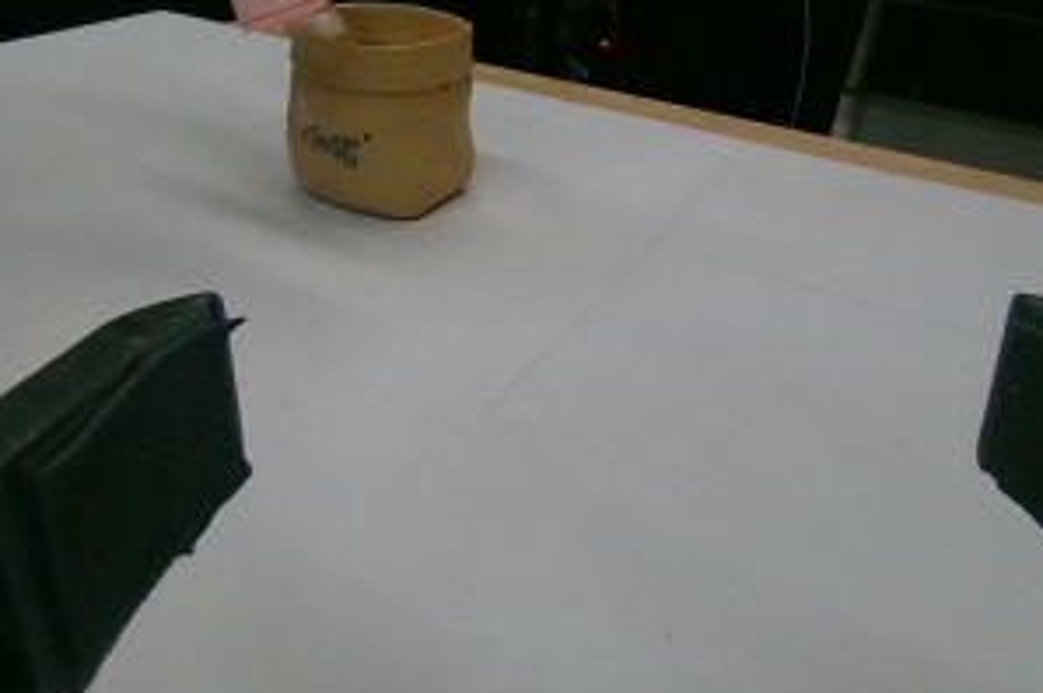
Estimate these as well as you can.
* **the small tan pouch-like cup - width (cm):** 7.7
